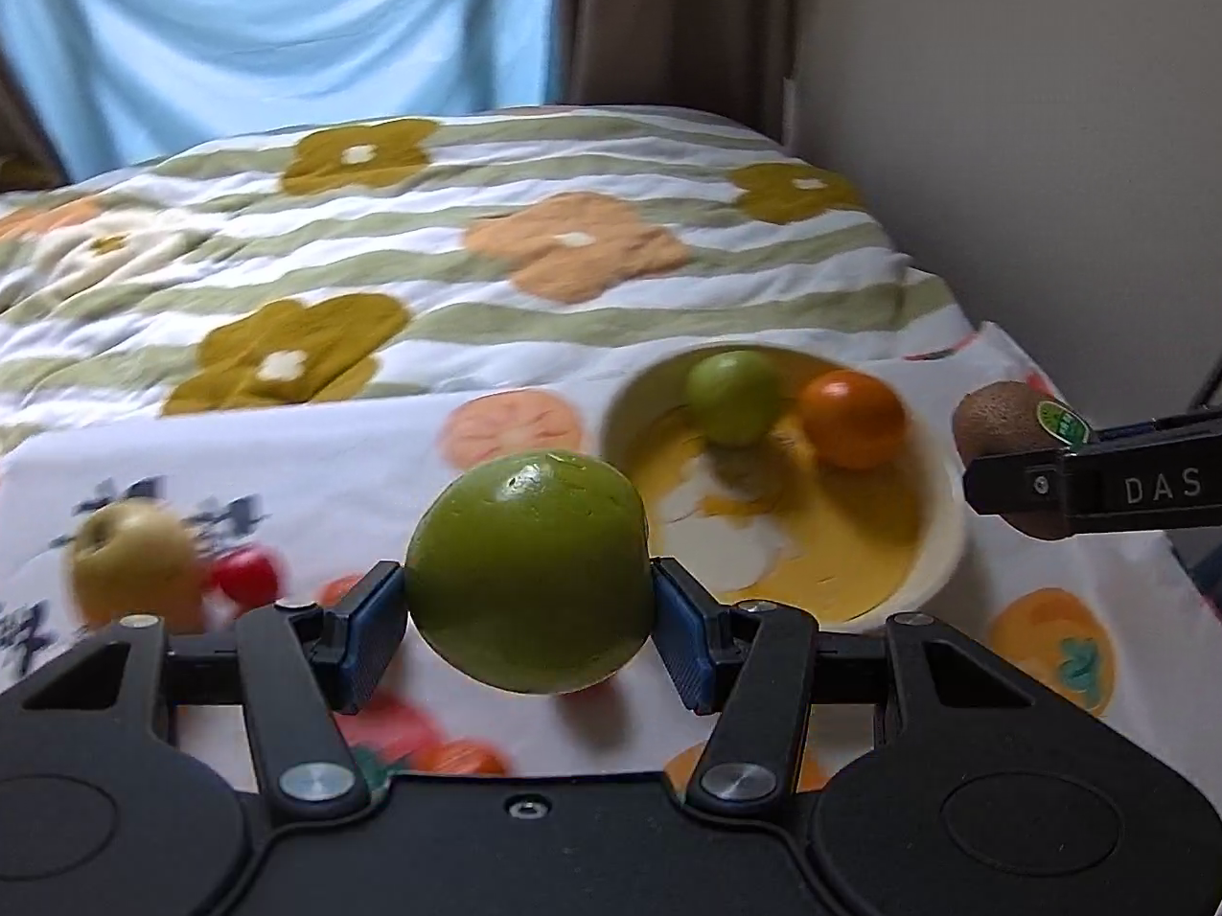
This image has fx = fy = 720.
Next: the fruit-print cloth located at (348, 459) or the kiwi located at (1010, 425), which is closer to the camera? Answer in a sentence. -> The nearer to the camera, of the fruit-print cloth located at (348, 459) and the kiwi located at (1010, 425), is the kiwi.
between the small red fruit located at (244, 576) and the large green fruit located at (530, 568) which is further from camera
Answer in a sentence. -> Of the small red fruit located at (244, 576) and the large green fruit located at (530, 568), the one sitting further away is the small red fruit.
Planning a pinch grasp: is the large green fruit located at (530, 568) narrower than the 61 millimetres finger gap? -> yes
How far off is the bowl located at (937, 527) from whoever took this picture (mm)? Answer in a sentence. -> Relative to the camera, the bowl located at (937, 527) sits at a depth of 321 millimetres.
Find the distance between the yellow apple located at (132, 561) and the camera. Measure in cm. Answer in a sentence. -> From where the picture was taken, the yellow apple located at (132, 561) is about 27.1 centimetres away.
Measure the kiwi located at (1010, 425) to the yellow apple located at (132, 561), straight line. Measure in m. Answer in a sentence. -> The 3D distance between the kiwi located at (1010, 425) and the yellow apple located at (132, 561) comes to 0.336 metres.
